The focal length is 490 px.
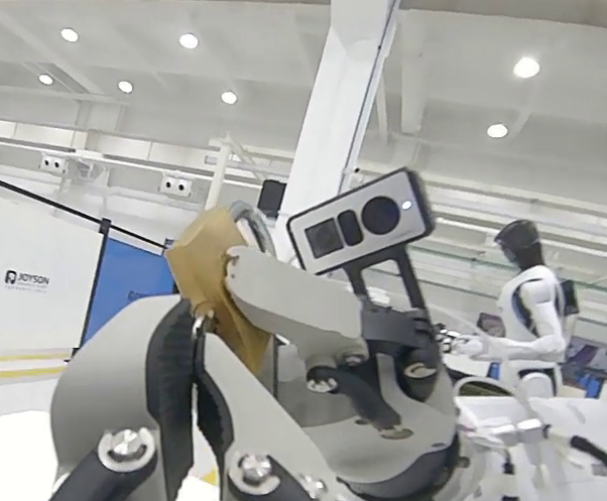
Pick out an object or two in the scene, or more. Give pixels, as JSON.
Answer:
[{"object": "small metal key", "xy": [204, 323]}]

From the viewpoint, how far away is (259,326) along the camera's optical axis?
0.139m

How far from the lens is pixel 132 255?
3987mm

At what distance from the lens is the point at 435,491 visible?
0.717 ft

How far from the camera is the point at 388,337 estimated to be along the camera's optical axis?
0.156m

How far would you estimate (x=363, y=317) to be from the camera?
15.7cm

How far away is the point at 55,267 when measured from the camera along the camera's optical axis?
307.7cm

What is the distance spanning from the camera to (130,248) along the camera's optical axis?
394.3 centimetres

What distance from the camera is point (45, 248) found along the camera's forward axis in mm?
2956

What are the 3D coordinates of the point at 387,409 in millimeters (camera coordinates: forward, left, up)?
(165, -29, -54)

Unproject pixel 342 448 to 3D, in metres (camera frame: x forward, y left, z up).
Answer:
(0.187, -0.017, -0.078)
